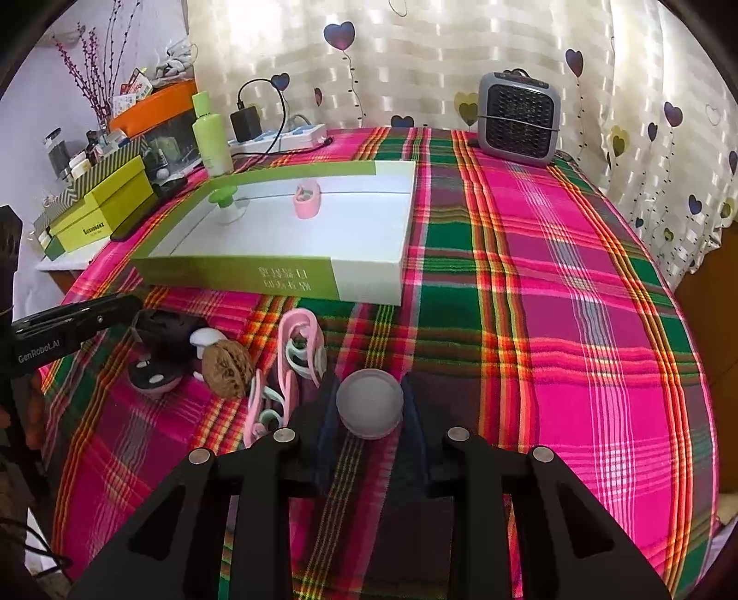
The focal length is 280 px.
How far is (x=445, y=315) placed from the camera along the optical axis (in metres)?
0.161

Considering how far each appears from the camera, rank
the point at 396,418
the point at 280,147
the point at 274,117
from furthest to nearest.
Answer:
the point at 274,117 > the point at 280,147 > the point at 396,418

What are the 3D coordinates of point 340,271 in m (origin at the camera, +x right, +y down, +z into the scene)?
(-0.015, -0.021, 0.156)

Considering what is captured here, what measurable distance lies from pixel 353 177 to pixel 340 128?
1.170 ft

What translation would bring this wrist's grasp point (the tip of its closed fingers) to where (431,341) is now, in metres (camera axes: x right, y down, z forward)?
(0.034, -0.019, 0.021)

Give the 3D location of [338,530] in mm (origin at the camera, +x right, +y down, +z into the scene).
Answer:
(-12, 93, 93)

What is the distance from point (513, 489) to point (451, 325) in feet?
0.341

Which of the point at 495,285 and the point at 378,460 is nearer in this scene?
the point at 378,460

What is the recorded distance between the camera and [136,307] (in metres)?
0.154

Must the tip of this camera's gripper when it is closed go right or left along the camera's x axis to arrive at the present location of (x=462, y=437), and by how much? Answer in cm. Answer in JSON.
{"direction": "right", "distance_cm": 2.7}

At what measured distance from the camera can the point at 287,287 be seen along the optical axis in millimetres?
175

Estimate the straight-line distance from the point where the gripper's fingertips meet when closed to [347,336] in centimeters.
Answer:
3.8

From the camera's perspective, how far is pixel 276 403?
0.417 ft

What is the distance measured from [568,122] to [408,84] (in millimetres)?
347

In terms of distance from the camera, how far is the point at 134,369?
130 millimetres

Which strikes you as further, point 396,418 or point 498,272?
point 498,272

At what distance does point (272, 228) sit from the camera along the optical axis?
242 millimetres

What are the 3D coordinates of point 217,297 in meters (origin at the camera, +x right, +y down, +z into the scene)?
(-0.112, -0.009, 0.191)

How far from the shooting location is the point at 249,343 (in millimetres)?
162

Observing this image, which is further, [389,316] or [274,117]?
[274,117]

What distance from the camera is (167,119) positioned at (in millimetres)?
391

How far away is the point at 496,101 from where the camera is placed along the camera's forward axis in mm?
271

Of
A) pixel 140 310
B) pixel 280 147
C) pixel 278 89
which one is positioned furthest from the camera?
pixel 278 89

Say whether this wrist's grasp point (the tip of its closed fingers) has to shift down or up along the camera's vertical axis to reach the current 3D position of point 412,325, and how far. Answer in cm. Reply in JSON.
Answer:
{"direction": "up", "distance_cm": 2.8}

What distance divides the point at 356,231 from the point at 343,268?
0.268ft

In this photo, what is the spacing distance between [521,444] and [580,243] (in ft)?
0.636

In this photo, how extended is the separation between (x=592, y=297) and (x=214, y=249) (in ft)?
1.045
